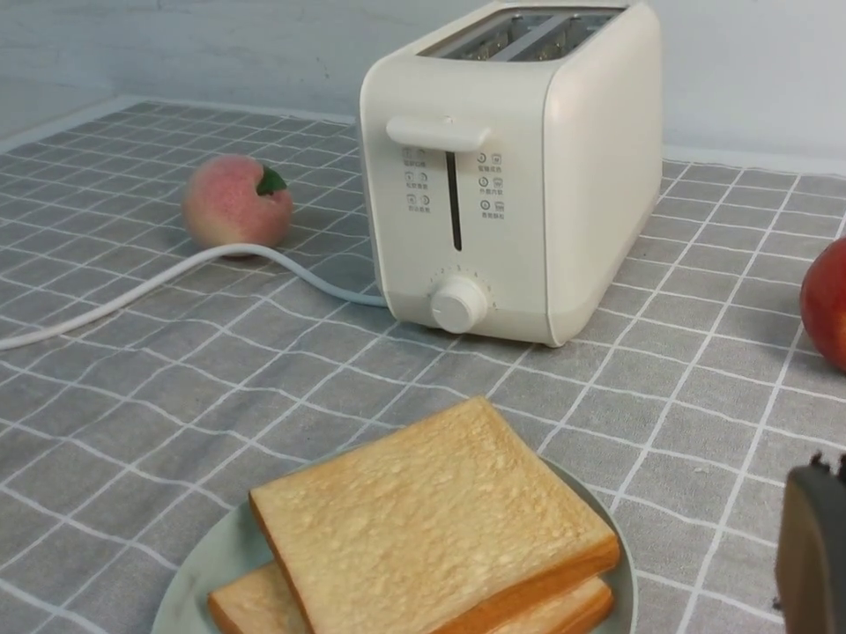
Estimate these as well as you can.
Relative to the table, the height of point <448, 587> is 3 cm.
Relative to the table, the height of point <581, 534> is 3 cm.
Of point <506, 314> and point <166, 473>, point <166, 473> is lower.
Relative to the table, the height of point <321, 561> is 3 cm.
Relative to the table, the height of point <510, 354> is 0 cm.
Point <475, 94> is 16 cm above the table.
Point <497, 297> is 5 cm above the table.
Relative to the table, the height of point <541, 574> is 3 cm.
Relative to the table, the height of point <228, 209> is 5 cm.
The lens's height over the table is 27 cm.
